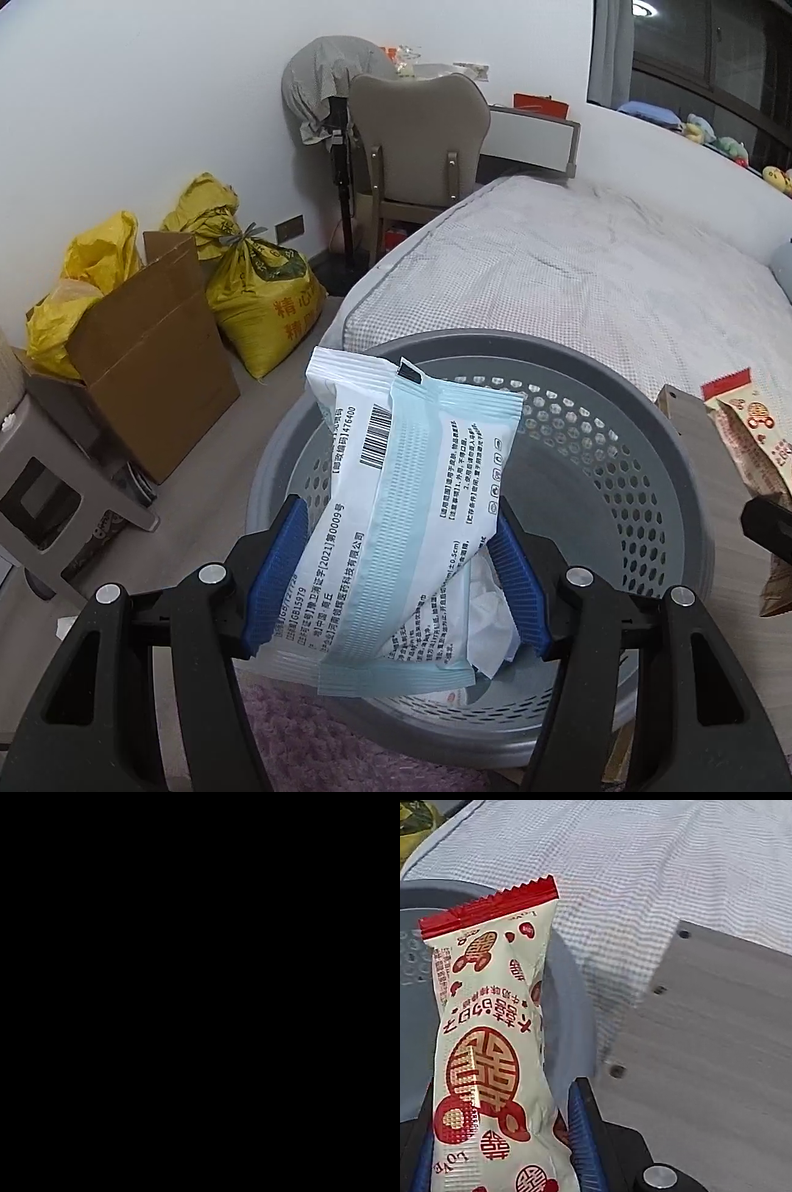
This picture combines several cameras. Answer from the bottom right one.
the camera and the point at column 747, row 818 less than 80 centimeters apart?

Yes

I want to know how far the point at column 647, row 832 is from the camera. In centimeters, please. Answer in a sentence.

Relative to the camera, the point at column 647, row 832 sits at a depth of 52.8 centimeters.

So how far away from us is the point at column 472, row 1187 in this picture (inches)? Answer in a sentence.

The depth of the point at column 472, row 1187 is 3.3 inches.

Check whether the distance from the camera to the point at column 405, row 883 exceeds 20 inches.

No

